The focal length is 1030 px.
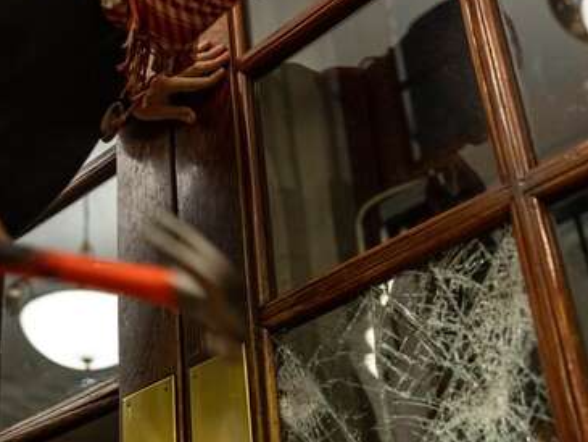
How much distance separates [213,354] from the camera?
1.02 metres

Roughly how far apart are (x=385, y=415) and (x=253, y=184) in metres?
0.29

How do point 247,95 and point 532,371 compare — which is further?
point 247,95

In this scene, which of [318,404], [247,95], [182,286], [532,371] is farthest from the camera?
[247,95]

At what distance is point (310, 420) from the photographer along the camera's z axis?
38.2 inches

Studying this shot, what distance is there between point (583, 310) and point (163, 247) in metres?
0.33

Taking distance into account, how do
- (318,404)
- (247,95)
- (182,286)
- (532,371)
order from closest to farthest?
(182,286), (532,371), (318,404), (247,95)

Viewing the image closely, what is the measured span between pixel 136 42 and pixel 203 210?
23cm

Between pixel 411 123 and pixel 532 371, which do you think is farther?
pixel 411 123

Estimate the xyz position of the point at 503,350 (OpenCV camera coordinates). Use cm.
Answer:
(17, 10, 83)

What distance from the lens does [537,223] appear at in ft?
2.66

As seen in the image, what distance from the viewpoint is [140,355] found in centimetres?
111

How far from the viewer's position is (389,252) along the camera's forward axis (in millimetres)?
936

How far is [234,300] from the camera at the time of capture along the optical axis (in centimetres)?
69

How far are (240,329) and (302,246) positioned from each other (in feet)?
1.20

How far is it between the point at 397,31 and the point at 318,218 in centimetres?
21

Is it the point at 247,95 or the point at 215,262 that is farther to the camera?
the point at 247,95

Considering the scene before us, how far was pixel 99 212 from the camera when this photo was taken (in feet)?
4.54

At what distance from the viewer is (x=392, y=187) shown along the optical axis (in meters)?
1.01

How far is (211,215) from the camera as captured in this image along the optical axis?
3.61 ft

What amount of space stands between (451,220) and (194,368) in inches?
12.5

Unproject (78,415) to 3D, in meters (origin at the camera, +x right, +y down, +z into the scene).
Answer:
(-0.26, 0.23, 1.23)

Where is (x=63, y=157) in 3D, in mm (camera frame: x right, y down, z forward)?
(-204, -56, 908)
